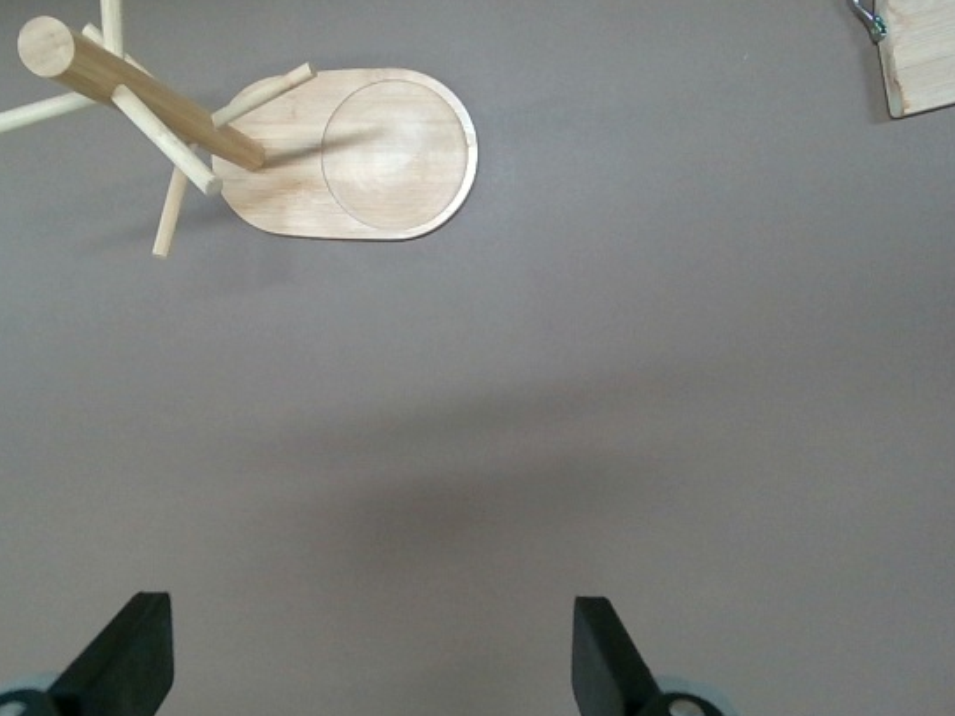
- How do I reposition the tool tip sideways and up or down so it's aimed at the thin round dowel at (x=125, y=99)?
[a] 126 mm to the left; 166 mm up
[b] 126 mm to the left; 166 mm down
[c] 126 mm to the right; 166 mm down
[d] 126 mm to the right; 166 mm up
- [a] 126 mm to the left; 166 mm up
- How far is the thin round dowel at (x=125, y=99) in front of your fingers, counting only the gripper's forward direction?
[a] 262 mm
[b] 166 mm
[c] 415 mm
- [b] 166 mm
